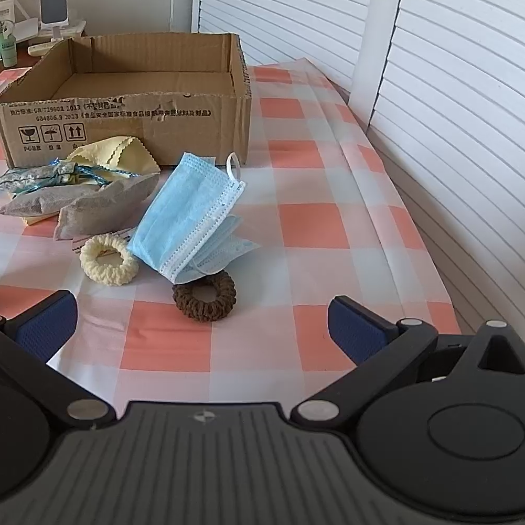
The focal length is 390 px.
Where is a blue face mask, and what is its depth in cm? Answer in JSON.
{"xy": [183, 235], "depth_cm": 26.5}
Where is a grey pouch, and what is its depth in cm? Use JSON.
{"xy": [102, 212], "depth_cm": 28.6}
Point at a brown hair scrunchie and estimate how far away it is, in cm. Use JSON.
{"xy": [206, 311], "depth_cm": 24.9}
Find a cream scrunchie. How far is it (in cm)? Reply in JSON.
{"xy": [102, 273], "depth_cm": 26.6}
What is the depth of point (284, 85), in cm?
56.0
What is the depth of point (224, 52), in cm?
54.5
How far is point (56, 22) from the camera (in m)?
0.785
